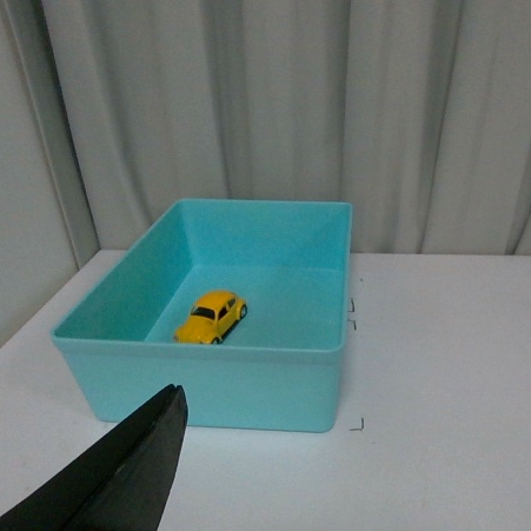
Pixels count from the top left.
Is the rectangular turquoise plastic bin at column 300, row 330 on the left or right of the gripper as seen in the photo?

left

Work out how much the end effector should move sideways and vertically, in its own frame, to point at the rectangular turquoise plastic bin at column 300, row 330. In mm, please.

36 mm left / 238 mm down

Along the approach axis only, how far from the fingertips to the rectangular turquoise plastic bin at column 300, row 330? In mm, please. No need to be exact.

362 mm

